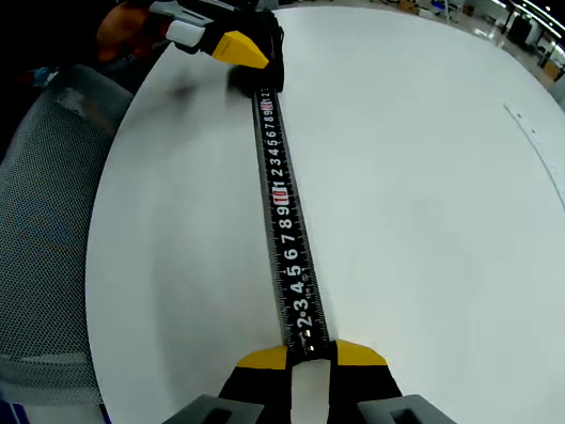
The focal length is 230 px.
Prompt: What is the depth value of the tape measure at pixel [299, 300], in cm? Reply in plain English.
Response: In camera coordinates, the tape measure at pixel [299, 300] has a depth of 11.3 cm.

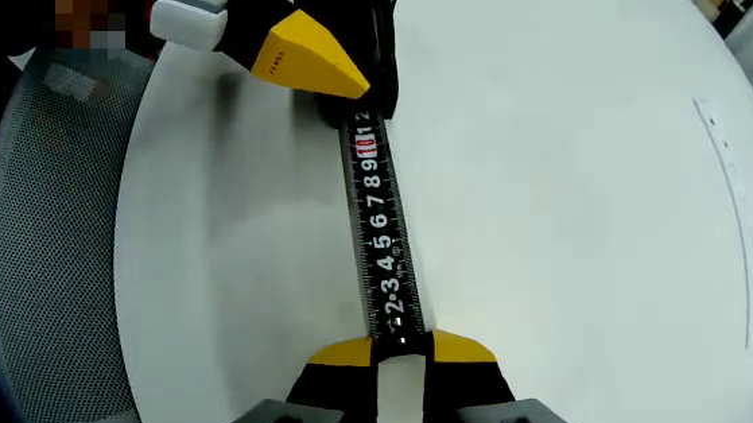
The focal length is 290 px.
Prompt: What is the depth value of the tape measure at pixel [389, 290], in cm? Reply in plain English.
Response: In camera coordinates, the tape measure at pixel [389, 290] has a depth of 11.3 cm.

